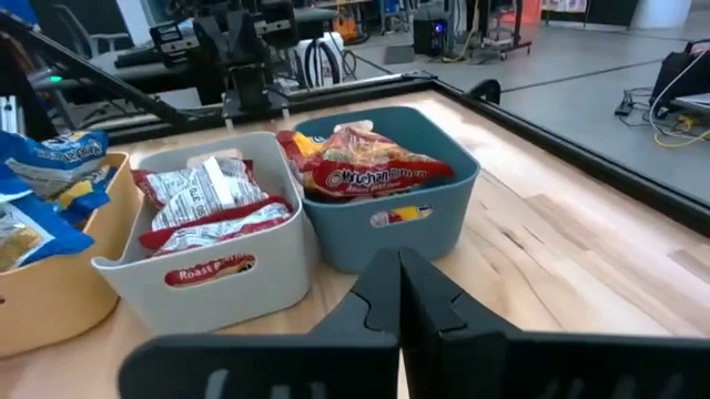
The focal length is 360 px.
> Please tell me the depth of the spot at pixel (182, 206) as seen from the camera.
About 294 millimetres
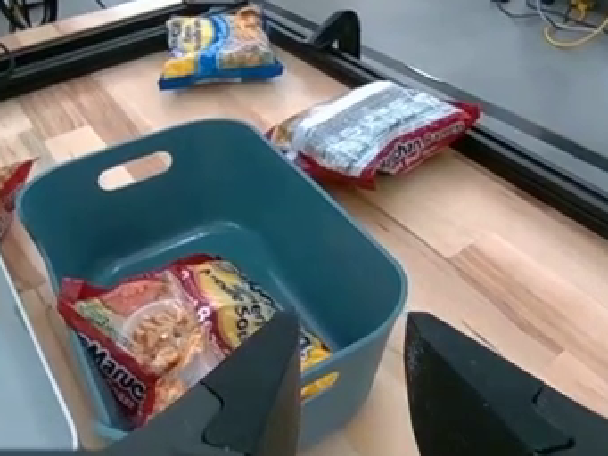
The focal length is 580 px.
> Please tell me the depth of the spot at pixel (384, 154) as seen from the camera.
About 425 millimetres
